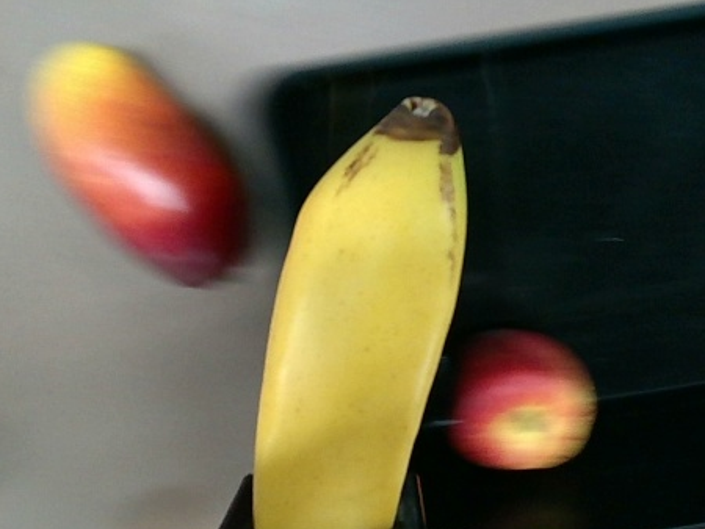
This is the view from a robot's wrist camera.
### what depth is the box near (677, 210) at
[cm] Reply in plain English.
The box near (677, 210) lies at roughly 32.7 cm from the camera.

### Estimate the extra distance from the camera to the surface at (696, 318) compared with the surface at (99, 16). [cm] Reply in plain English.
Seen from the camera, the surface at (696, 318) lies further off than the surface at (99, 16) by about 6.6 cm.

### Tell me how far into the scene the banana near (356, 351) sits, measured from the camera. [cm] Reply in plain English.
From the viewpoint of this photo, the banana near (356, 351) is 12.4 cm away.

### Is distance camera to the surface at (555, 260) smaller than 82 cm?
yes

### i need the depth for the surface at (638, 321)
[cm] Reply in plain English.
The estimated depth of the surface at (638, 321) from the camera is 35.3 cm.

### In this picture, how far from the camera is the surface at (54, 329) (cm)? Reply in plain English.
The estimated depth of the surface at (54, 329) from the camera is 34.8 cm.

### Does the surface at (41, 418) sit beyond the 70 cm mark from the camera?
no

